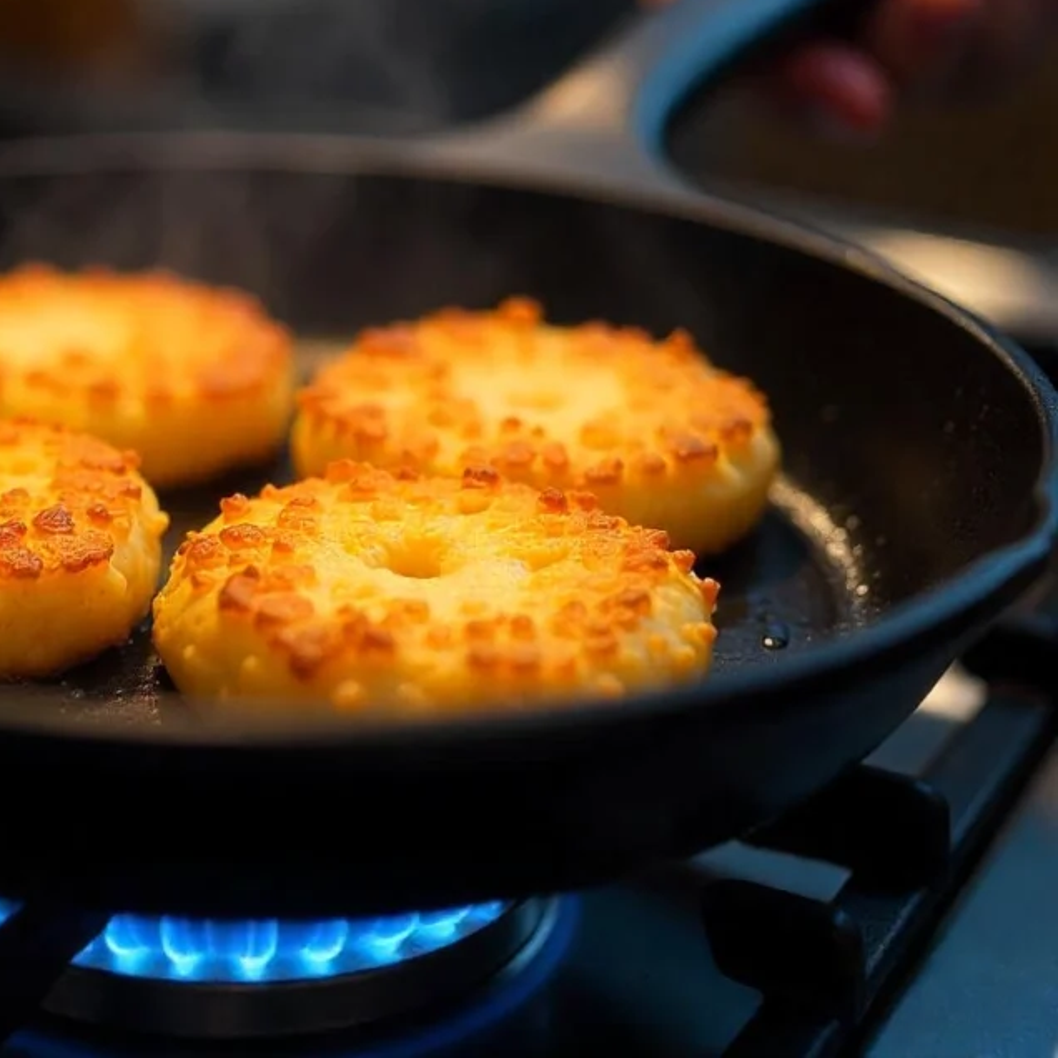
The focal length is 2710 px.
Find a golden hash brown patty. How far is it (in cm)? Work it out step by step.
Pixel: (430, 596)
Edges: (158, 596), (711, 601)
Size in the image = sqrt((711 - 158)**2 + (601 - 596)**2) = 553 px
Physical size ~ 8.9 cm
Distance from the camera = focal length * physical size / size in the image = 2710 * 8.9 / 553 = 43.6 cm
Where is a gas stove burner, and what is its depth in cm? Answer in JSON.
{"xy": [250, 962], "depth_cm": 42.2}
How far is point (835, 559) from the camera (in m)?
0.53
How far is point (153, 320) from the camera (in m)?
0.59
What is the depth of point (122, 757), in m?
0.34
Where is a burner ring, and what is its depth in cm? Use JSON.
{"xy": [253, 993], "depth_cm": 42.1}
